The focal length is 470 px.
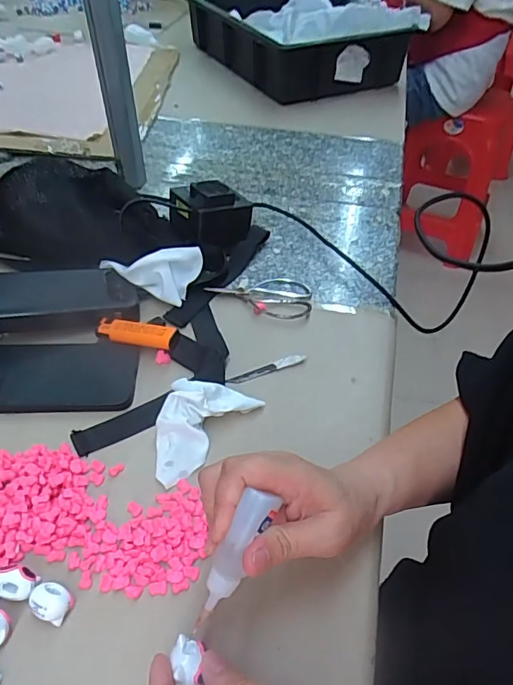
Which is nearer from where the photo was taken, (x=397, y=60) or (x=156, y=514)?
(x=156, y=514)

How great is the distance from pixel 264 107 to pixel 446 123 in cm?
103.3

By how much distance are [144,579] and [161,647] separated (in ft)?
0.150

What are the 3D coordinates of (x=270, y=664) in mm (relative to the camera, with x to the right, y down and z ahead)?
(9, 202, 262)

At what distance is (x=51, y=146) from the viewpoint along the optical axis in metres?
0.828

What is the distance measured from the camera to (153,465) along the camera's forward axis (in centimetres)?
36.9

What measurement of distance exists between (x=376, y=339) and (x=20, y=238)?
1.377ft

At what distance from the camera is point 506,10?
63.33 inches

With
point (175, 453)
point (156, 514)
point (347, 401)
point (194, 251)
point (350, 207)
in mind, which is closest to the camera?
point (156, 514)

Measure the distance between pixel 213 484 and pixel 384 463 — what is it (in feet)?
0.431

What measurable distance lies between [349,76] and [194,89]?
304 mm

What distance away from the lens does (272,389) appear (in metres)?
0.438

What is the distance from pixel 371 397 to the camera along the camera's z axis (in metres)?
0.434

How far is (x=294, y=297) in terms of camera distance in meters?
0.538

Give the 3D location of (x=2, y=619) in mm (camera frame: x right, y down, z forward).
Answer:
(-157, 171, 261)

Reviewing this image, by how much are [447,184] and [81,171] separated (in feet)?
7.438

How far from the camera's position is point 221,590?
24.0 cm

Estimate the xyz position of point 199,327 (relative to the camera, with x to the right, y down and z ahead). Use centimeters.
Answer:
(-5.9, -1.0, 49.9)

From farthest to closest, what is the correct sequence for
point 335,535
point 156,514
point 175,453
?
point 175,453
point 156,514
point 335,535

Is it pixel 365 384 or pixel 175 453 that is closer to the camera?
pixel 175 453

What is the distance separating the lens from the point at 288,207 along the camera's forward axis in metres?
0.695

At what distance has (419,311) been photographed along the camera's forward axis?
6.049 feet

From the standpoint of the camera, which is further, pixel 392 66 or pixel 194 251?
pixel 392 66
